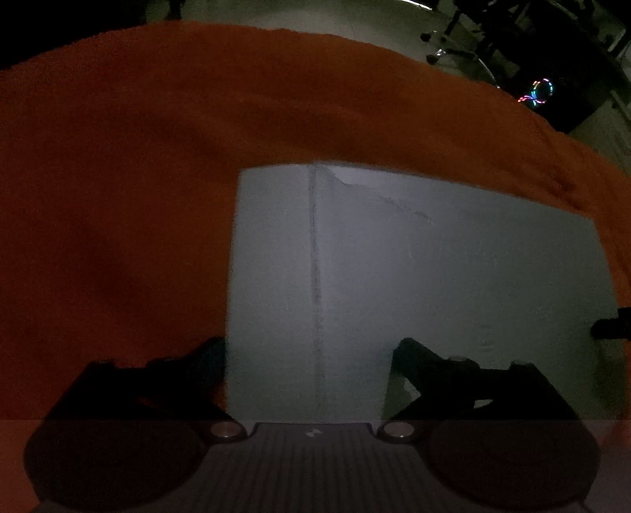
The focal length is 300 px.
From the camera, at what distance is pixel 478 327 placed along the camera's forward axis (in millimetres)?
157

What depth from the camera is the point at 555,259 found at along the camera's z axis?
0.193 meters

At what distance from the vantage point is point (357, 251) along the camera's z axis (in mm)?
163

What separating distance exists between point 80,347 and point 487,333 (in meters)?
0.237

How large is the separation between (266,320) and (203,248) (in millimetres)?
53

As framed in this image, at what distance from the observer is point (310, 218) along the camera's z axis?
0.166 meters

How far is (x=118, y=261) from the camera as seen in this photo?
13.8 centimetres

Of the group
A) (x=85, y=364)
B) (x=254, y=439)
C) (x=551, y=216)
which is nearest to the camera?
(x=254, y=439)

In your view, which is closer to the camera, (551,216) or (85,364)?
(85,364)

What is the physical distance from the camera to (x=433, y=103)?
0.245 metres

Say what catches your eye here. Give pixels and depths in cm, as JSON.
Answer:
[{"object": "pale grey flat box", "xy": [414, 284], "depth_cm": 16.0}, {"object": "orange cloth", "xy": [118, 177], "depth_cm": 15.3}]

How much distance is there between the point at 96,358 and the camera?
0.389 ft

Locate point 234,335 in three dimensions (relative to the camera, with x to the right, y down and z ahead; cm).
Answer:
(-3.9, 3.1, 13.8)

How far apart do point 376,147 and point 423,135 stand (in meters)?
0.058

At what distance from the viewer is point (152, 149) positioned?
165 millimetres

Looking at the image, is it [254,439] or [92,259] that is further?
[92,259]

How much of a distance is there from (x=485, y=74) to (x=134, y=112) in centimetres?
176.3

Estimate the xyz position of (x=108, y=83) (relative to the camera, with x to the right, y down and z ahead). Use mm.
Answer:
(-188, -173, 177)
